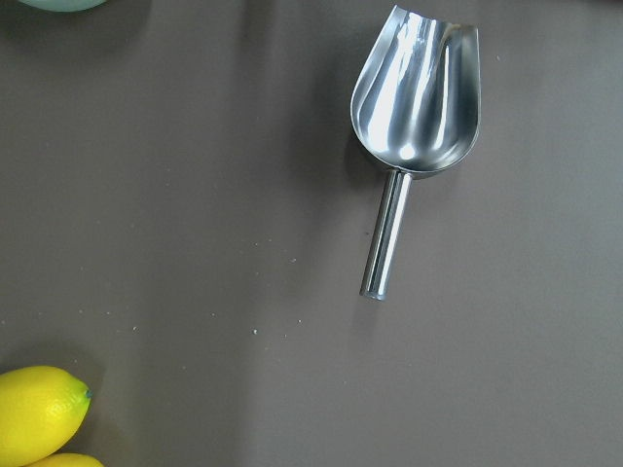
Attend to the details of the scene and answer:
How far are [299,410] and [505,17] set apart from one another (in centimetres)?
36.9

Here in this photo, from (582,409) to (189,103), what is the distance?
16.08 inches

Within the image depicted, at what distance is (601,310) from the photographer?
1.213 feet

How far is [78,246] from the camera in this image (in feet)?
1.198

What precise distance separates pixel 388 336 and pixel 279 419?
0.110 meters

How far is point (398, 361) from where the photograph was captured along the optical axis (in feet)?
1.197

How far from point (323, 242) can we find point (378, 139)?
0.305ft

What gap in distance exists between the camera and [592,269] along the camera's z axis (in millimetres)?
371

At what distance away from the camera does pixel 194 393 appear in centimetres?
36.1

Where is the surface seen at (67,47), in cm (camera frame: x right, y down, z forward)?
(-20.4, -15.4, 37.3)

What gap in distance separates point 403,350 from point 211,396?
15.9 cm

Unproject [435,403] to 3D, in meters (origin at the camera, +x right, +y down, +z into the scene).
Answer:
(0.099, 0.138, 0.364)

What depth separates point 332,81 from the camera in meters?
0.376

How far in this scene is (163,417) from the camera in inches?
14.17

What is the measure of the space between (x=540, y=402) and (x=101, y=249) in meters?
0.378

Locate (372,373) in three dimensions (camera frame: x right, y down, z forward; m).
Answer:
(0.048, 0.114, 0.364)

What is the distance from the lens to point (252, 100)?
0.374 meters

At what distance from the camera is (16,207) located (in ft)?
1.200
